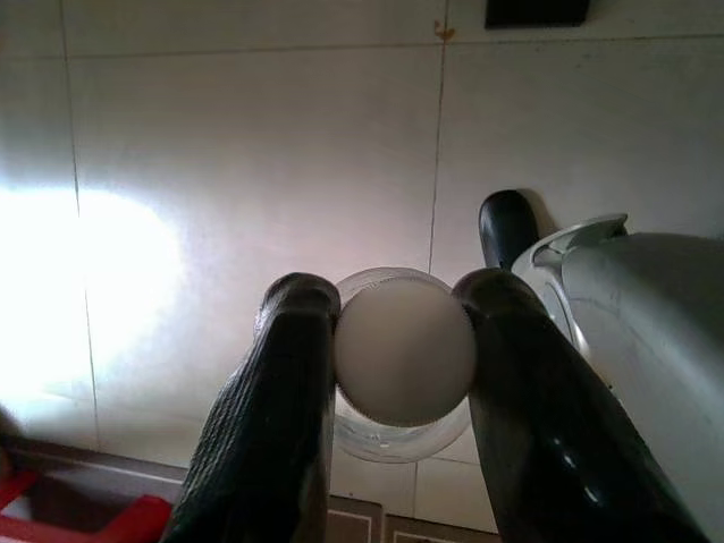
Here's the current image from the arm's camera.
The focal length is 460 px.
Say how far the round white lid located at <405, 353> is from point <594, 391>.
0.030 m

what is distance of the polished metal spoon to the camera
No polished metal spoon in view, so I can't say.

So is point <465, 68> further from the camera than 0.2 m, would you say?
yes

